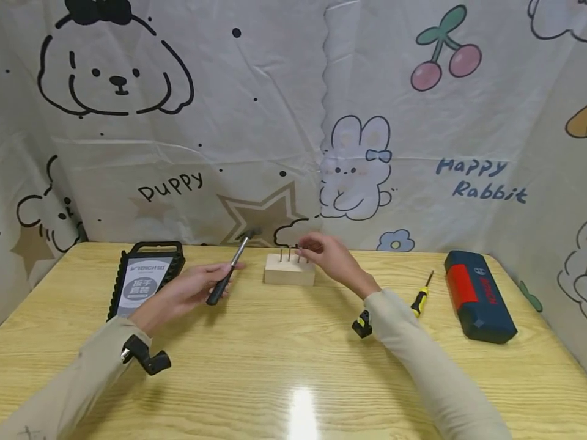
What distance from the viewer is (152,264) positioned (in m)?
0.613

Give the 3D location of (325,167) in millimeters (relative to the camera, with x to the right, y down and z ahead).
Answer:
(64, -116, 600)

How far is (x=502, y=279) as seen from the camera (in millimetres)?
650

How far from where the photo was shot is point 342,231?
27.38 inches

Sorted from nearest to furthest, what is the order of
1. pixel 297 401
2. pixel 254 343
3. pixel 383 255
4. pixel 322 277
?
pixel 297 401 < pixel 254 343 < pixel 322 277 < pixel 383 255

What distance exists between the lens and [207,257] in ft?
2.274

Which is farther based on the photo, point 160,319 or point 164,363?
point 160,319

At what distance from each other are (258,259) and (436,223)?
0.425m

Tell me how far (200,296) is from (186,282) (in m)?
0.069

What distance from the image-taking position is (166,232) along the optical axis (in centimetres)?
70.1

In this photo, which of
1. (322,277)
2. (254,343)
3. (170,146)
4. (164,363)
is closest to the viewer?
(164,363)

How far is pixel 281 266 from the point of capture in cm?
60.5

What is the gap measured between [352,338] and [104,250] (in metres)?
0.553

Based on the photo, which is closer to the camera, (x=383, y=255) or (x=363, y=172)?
(x=363, y=172)

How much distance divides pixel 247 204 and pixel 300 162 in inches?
6.01

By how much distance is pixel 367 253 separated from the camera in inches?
28.76

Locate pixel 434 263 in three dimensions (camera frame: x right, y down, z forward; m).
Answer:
(0.332, 0.114, 0.697)

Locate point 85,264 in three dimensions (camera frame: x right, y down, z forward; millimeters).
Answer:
(-437, 104, 644)

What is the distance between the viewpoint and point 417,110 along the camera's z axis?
21.51 inches

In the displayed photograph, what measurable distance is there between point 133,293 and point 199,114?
377 millimetres

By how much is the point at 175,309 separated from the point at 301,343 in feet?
0.717

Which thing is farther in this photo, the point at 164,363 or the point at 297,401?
the point at 297,401

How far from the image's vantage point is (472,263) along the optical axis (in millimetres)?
638
